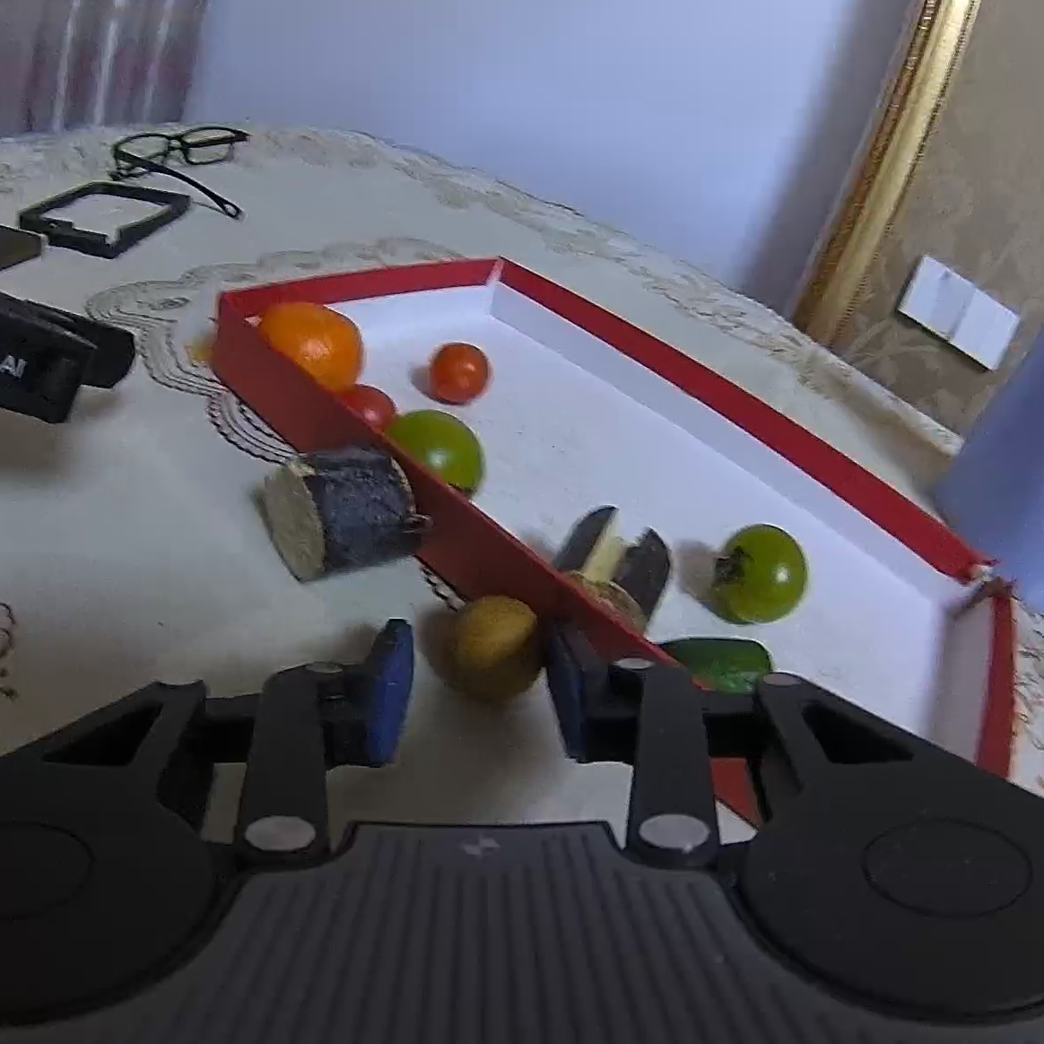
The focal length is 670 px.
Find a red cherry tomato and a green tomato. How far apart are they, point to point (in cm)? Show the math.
Red cherry tomato: at (458, 365), depth ≈ 27.6 cm
Green tomato: at (762, 572), depth ≈ 21.2 cm
Offset across the image ≈ 13.1 cm
Depth offset = 27.6 - 21.2 = 6.4 cm
Straight-line distance = √(offset across the image² + depth offset²) = √(13.1² + 6.4²) = 14.6 cm
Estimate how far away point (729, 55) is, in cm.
79.6
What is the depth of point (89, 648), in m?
0.145
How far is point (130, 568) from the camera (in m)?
0.170
